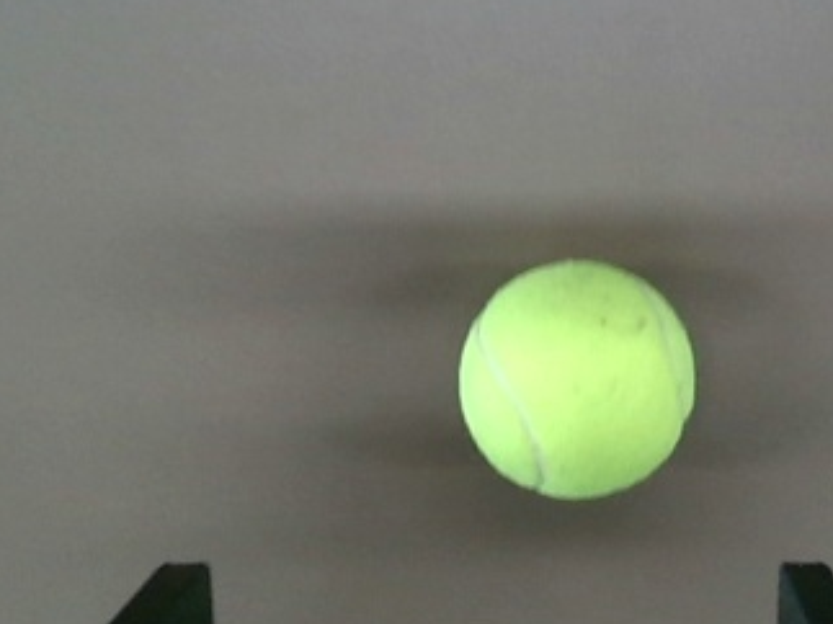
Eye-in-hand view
### In the real world, how wide is the tennis ball in cm? Number only.
6.4

### How far is the tennis ball from where the picture was taken in cm? Number only.
26.5

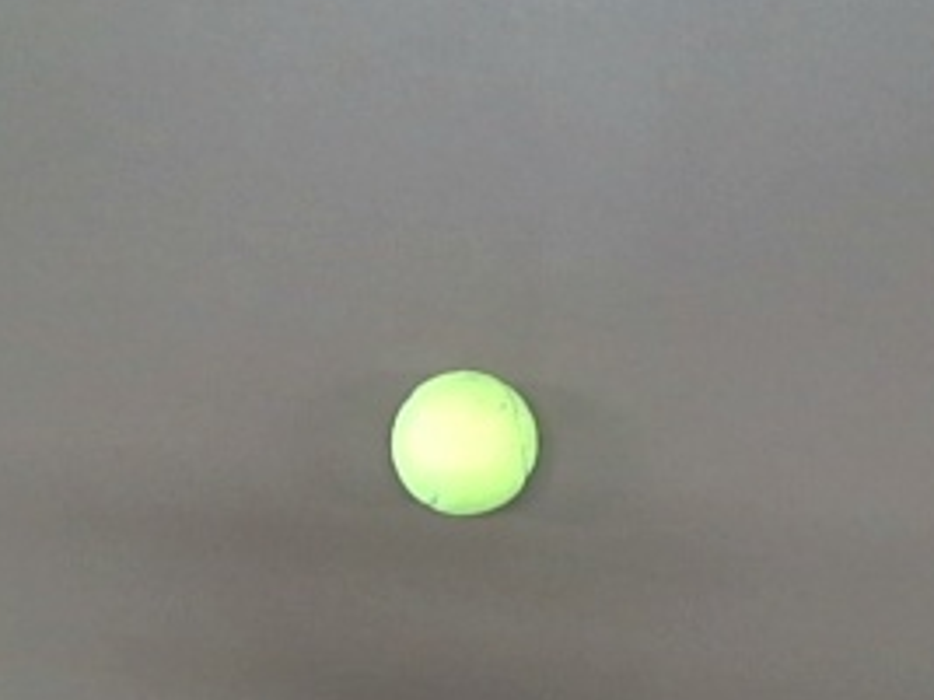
### How far is the tennis ball from where the picture was taken in cm? Number only.
60.3

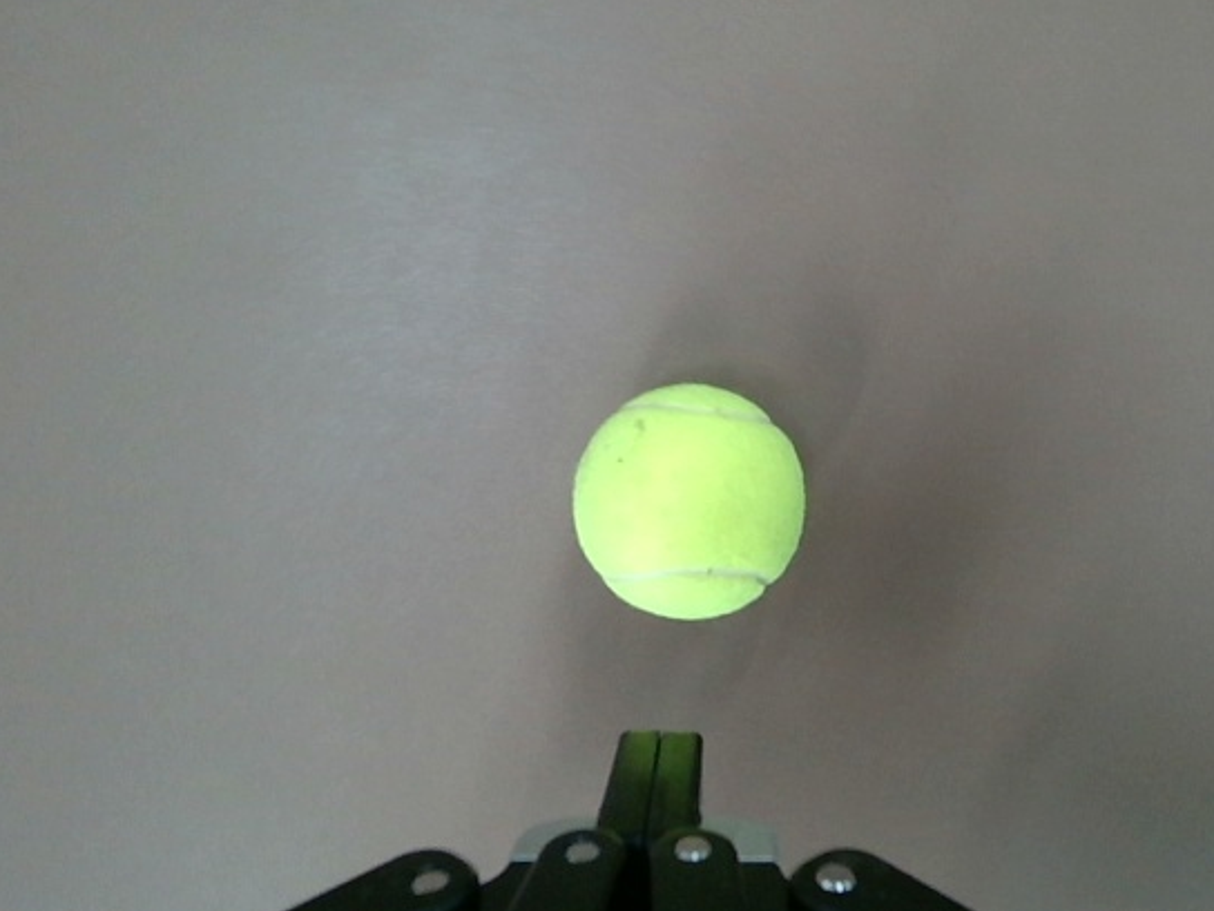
### How far is the tennis ball from where the picture was taken in cm? Number only.
22.7

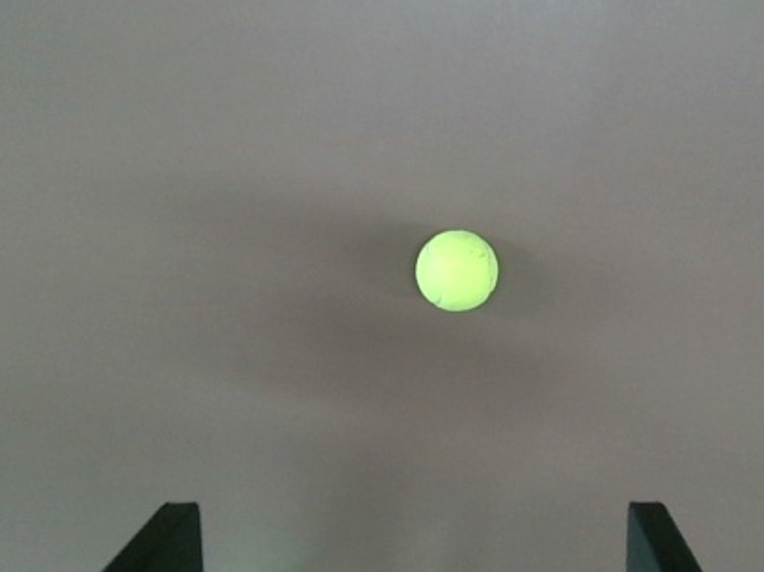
### How far is the tennis ball from where the picture was taken in cm? Number only.
57.0

